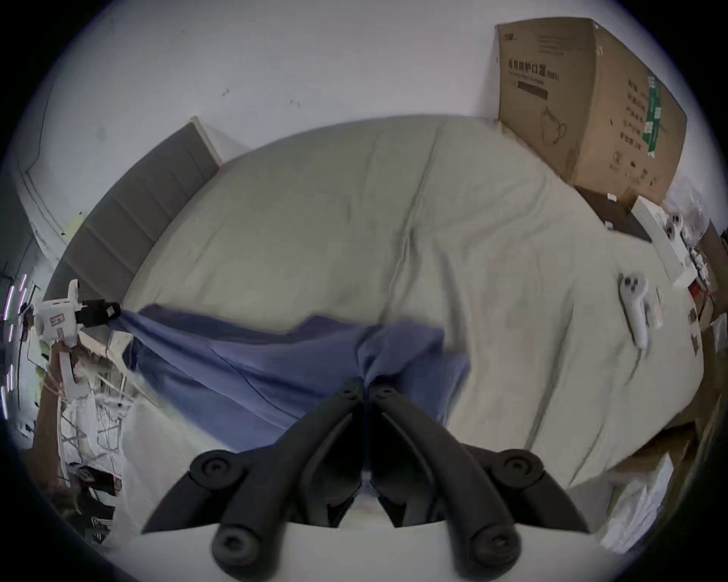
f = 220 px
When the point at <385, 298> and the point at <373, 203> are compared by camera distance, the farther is the point at <373, 203>.
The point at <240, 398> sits 223 millimetres from the camera.
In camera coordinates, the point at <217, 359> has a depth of 251 millimetres.
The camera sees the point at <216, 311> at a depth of 317 millimetres.
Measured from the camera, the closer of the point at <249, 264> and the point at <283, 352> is the point at <283, 352>.
